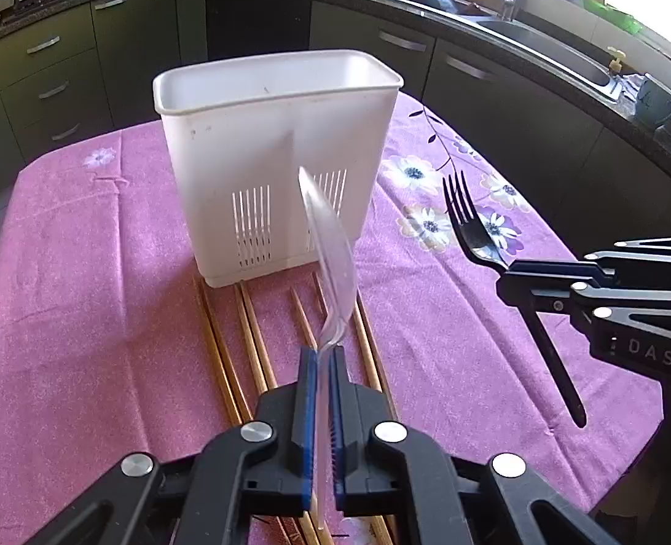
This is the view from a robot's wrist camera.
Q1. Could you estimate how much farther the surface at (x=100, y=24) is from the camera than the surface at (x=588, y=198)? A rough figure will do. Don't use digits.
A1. Forty-four centimetres

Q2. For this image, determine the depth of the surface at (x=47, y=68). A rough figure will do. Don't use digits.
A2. One hundred three centimetres

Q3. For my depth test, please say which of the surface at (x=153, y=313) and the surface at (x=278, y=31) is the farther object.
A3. The surface at (x=278, y=31)

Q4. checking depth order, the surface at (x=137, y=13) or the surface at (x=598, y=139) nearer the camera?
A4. The surface at (x=598, y=139)

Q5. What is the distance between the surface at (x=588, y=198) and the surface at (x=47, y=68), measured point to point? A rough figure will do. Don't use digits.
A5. One hundred eighty-six centimetres

